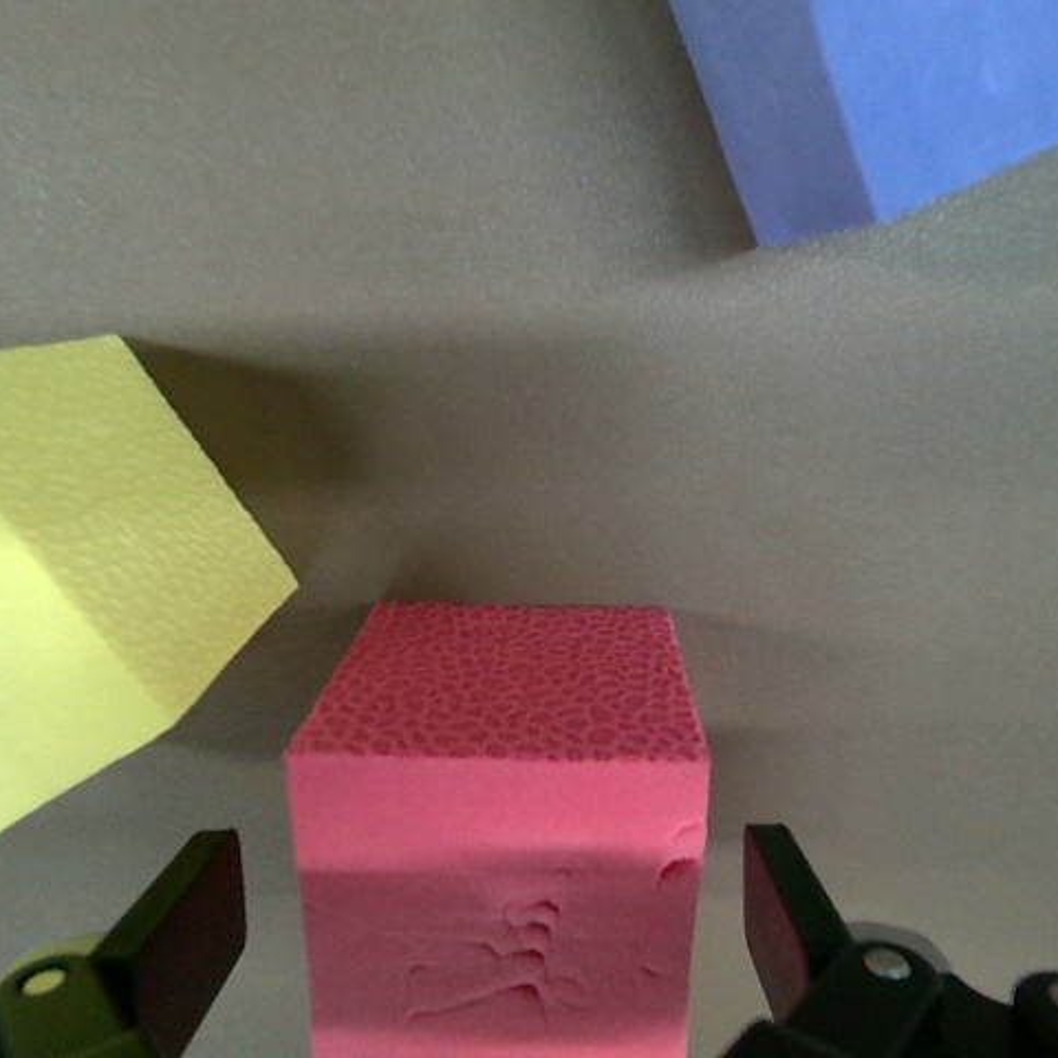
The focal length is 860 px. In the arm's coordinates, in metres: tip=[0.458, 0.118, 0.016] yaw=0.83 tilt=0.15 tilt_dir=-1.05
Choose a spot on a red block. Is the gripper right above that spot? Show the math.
Red block: at (494, 812)
Spot straight below the gripper: (493, 842)
Gap right in the image: about 0.004 m
Gap up in the image: about 0.028 m
Image right, in the arm's axes = (cos(yaw), sin(yaw)) = (cos(0.83), sin(0.83)) = (0.675, 0.738)
Image up, in the arm's axes = (-sin(yaw), cos(yaw)) = (-0.738, 0.675)
Move = gap right * image right + gap up * image up = 0.004 * (0.675, 0.738) + 0.028 * (-0.738, 0.675) = (-0.018, 0.022) m
New position = tip + move = (0.458, 0.118) + (-0.018, 0.022) = (0.440, 0.140) m
Length of the move = sqrt((-0.018)^2 + 0.022^2) = 0.028 m
Lined up (within 0.02 m)? 0.028 >= 0.02, so no
